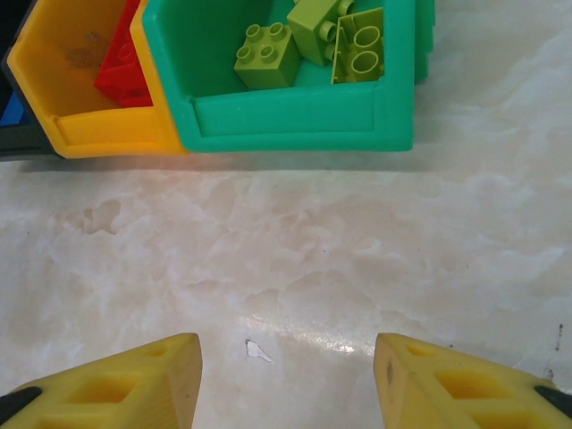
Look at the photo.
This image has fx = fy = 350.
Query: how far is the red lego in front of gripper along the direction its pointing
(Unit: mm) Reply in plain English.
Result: Only counting the approach direction, the red lego is forward of the fingertip plane by 174 millimetres.
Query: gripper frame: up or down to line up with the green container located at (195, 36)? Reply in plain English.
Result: In the end effector's frame, pointing straight at the green container located at (195, 36) requires the gripper to move up.
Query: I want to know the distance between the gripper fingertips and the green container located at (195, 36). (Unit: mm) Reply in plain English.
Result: Measured at the fingertips, my distance to the green container located at (195, 36) is 163 millimetres.
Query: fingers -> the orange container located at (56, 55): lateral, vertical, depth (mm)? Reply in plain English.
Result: Relative to the jaws and in their own frame, the orange container located at (56, 55) is 156 millimetres left, 69 millimetres up and 193 millimetres forward.
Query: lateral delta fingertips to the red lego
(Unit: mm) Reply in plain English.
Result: The lateral offset of the red lego from the gripper fingertips is 107 millimetres left.
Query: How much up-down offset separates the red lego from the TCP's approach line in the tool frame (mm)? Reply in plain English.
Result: From the hand camera's perspective, the red lego is offset from the gripper centerline by 54 millimetres up.
